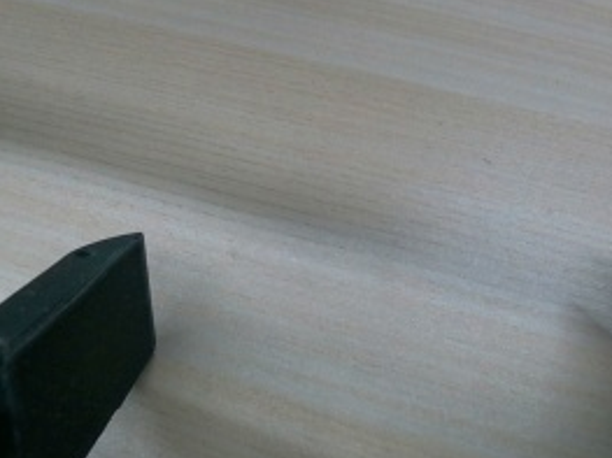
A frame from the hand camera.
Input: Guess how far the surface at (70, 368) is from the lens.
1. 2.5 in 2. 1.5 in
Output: 1
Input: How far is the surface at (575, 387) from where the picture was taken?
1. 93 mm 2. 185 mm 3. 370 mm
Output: 1
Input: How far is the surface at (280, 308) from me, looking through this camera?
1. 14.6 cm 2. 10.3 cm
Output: 2
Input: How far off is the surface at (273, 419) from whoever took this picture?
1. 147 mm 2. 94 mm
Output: 2
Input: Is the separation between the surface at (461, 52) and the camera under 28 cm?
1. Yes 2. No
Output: 1
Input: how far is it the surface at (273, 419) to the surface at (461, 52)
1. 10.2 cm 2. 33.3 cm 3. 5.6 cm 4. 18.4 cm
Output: 1
